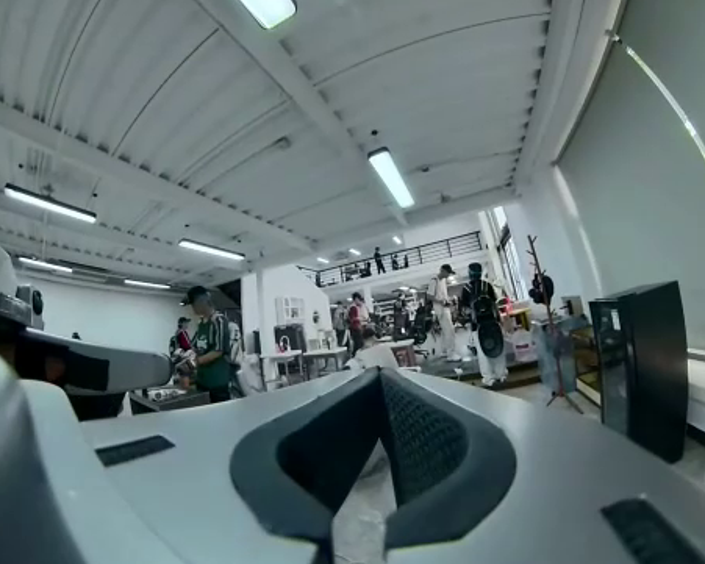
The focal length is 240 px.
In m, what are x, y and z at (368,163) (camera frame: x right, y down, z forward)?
(0.142, -1.238, 2.266)

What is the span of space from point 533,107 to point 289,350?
17.950ft

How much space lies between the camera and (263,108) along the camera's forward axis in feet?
4.911

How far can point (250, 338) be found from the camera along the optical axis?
5.204 meters

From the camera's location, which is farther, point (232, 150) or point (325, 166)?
point (325, 166)

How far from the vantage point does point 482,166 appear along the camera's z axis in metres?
2.531

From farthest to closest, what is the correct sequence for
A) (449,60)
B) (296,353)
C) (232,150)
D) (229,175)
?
(296,353) > (229,175) > (232,150) > (449,60)

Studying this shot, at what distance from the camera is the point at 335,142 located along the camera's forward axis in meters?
1.798

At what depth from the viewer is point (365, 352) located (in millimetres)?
2630

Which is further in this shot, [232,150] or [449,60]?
[232,150]

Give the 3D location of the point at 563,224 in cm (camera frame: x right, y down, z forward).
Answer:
(229.1, -58.4, 191.9)

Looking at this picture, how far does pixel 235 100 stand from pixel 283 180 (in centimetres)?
113.3

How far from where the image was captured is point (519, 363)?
2.724 metres

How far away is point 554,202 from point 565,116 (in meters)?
1.012

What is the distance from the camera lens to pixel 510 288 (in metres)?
5.023

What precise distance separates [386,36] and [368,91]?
0.462 metres

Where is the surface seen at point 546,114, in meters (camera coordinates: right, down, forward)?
(1.704, -1.472, 1.358)

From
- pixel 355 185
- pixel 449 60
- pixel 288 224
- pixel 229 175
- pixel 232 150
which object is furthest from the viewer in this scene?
pixel 288 224

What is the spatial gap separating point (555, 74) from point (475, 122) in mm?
881

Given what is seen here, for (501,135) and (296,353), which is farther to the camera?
(296,353)

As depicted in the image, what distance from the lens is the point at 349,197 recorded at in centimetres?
304.7

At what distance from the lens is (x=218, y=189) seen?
2.446 metres

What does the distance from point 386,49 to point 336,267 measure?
16.451 feet
